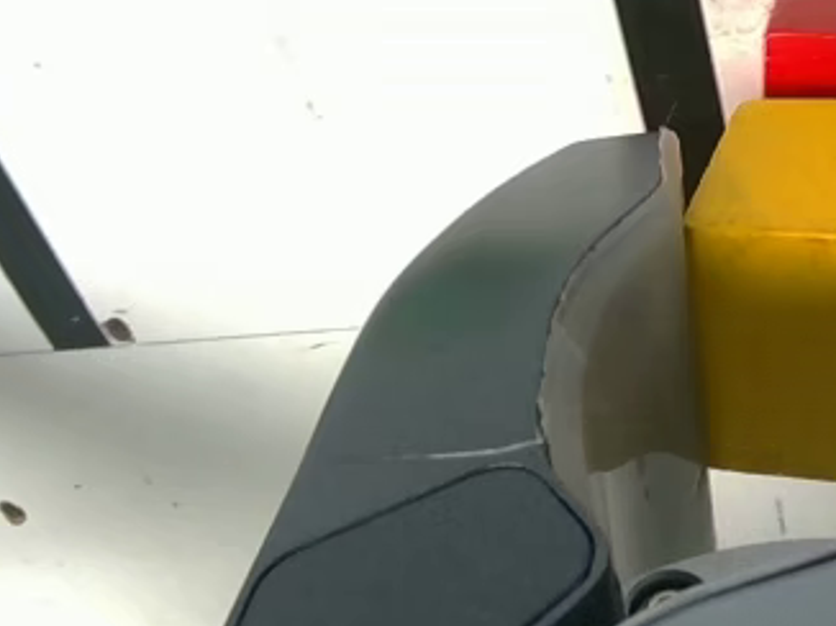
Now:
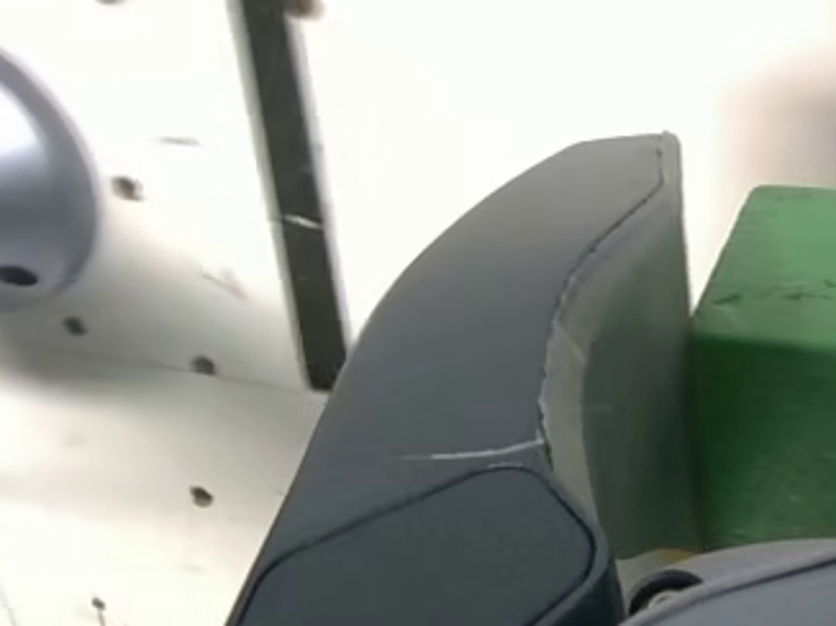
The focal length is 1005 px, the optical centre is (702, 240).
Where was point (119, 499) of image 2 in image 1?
out of view
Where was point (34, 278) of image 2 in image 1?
out of view
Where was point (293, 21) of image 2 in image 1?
out of view
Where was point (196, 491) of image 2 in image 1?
[5, 507]
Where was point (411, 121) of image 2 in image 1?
out of view
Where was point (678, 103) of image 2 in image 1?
out of view
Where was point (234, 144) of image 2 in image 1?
out of view
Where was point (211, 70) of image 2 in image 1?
out of view
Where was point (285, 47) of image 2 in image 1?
out of view
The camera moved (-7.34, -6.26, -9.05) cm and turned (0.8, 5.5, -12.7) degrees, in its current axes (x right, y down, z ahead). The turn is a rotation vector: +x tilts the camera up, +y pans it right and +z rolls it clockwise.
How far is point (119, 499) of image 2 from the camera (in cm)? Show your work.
Match in image 1: out of view, so can't triangulate
Estimated depth: about 40.3 cm
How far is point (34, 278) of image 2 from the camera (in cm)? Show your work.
Match in image 1: out of view, so can't triangulate
Estimated depth: about 33.6 cm
